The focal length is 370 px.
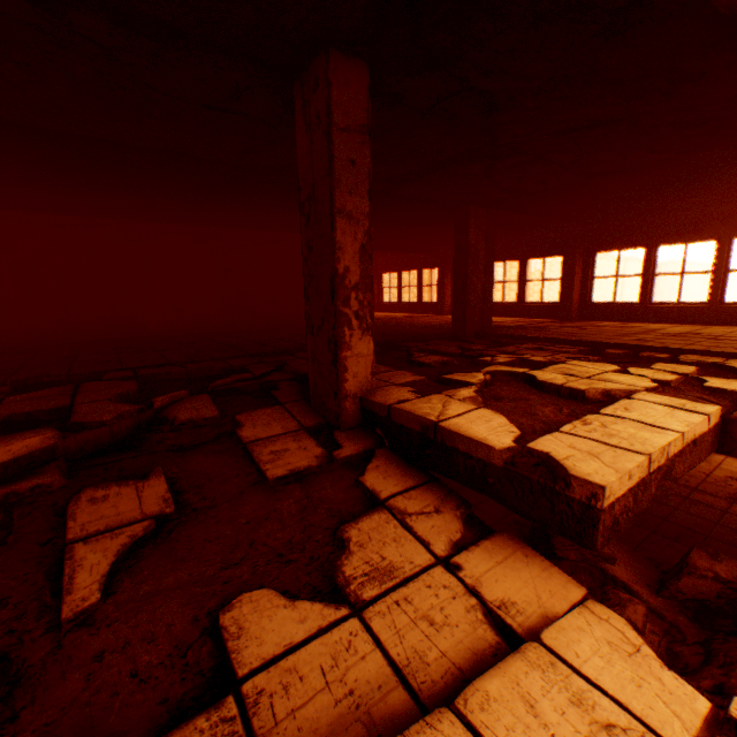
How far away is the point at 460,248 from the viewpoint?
8008 millimetres

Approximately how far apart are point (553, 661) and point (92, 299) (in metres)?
10.1

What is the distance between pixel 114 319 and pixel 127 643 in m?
8.80

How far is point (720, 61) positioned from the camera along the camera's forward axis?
95.4 inches

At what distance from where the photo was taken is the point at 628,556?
4555 millimetres

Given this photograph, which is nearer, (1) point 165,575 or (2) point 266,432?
(1) point 165,575

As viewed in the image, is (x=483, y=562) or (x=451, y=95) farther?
(x=451, y=95)

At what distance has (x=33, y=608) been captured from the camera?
1688 mm

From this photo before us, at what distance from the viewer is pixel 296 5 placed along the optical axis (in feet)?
7.80

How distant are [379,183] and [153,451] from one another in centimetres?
537

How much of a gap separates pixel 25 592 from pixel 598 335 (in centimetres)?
828

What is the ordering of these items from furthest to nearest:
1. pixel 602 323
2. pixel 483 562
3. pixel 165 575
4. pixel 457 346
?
1. pixel 602 323
2. pixel 457 346
3. pixel 483 562
4. pixel 165 575

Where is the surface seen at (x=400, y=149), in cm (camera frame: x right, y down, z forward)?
(42, -288, 484)

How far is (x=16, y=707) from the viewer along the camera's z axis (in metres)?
1.37

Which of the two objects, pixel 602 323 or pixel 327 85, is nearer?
pixel 327 85

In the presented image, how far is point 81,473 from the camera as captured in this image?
8.44ft

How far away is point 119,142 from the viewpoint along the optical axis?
4.34 metres

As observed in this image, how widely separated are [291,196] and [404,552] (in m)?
6.42

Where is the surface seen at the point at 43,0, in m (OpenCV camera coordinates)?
(-2.03, -2.29, 2.30)

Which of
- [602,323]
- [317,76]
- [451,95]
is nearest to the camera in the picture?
[317,76]

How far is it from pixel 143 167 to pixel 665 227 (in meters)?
11.2

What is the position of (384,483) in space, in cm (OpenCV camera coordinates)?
(11, 83, 266)

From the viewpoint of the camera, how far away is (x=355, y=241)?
3.10 meters
